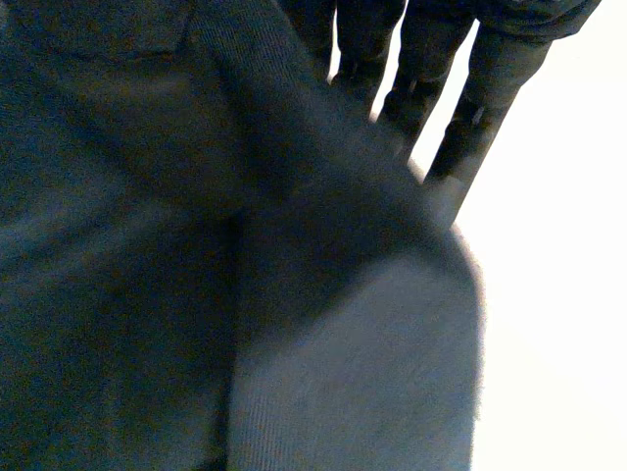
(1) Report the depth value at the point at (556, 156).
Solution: It's about 47.6 centimeters away.
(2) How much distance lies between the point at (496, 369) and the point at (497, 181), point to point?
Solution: Close to 25.7 centimeters.
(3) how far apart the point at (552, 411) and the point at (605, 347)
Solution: roughly 10.8 centimeters
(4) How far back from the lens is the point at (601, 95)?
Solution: I'd estimate 45.2 centimeters.
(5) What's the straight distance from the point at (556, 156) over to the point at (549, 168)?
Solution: They're about 1.6 centimeters apart.
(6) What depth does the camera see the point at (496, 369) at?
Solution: I'd estimate 52.7 centimeters.
